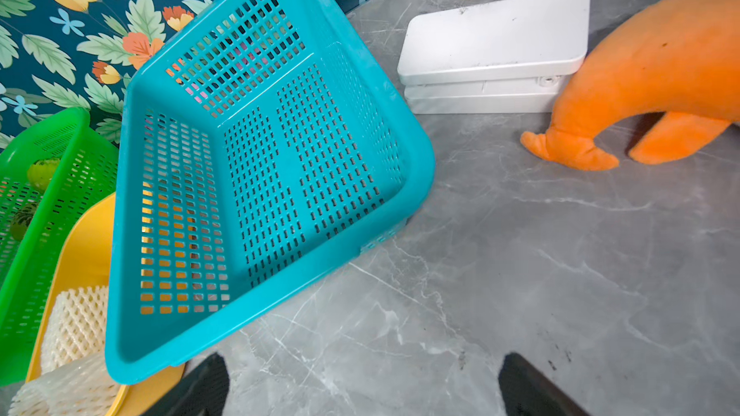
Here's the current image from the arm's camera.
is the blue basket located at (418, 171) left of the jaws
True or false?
False

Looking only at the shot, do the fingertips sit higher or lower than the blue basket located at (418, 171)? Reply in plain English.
In the shot, the fingertips appear lower than the blue basket located at (418, 171).

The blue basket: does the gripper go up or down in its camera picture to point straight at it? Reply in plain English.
The gripper should go up.

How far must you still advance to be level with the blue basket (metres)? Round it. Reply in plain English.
Still 0.09 m.

